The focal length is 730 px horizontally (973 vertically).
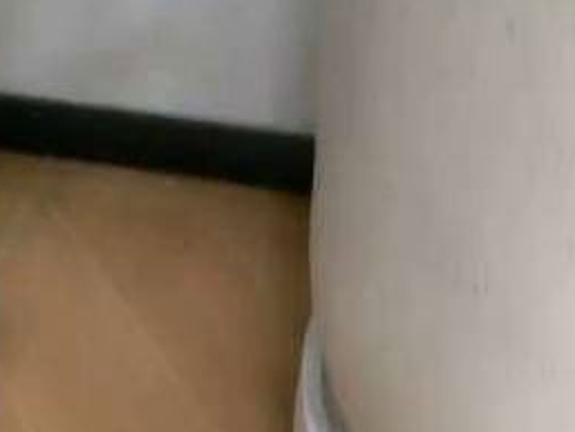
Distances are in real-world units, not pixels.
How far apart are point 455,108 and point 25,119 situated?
68.4 cm

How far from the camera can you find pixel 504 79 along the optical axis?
335mm

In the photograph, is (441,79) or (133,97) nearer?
(441,79)

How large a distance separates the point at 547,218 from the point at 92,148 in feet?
2.27

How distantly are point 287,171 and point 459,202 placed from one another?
1.805ft

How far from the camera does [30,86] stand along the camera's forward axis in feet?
2.94

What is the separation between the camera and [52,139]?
0.92m

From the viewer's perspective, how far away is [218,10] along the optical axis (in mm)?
857

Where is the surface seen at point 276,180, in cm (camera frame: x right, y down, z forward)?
(-1.7, -3.2, 91.9)

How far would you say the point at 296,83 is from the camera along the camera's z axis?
0.89 meters

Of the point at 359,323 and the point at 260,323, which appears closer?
the point at 359,323

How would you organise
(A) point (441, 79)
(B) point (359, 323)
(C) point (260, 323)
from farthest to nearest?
(C) point (260, 323) > (B) point (359, 323) > (A) point (441, 79)

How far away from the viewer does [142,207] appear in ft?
2.89

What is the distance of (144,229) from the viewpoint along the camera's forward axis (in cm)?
85.1

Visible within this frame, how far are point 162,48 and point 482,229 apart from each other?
58.8cm

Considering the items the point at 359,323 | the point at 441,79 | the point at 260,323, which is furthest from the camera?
the point at 260,323

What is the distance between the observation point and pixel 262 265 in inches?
32.54

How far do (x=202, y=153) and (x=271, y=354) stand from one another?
0.26m

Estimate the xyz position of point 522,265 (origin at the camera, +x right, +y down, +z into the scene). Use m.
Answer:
(0.108, 0.018, 0.352)

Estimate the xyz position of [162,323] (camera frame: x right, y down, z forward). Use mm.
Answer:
(-133, 85, 754)

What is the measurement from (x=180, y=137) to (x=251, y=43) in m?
0.12

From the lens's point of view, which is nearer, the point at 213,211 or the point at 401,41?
the point at 401,41

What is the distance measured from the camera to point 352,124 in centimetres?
43.5
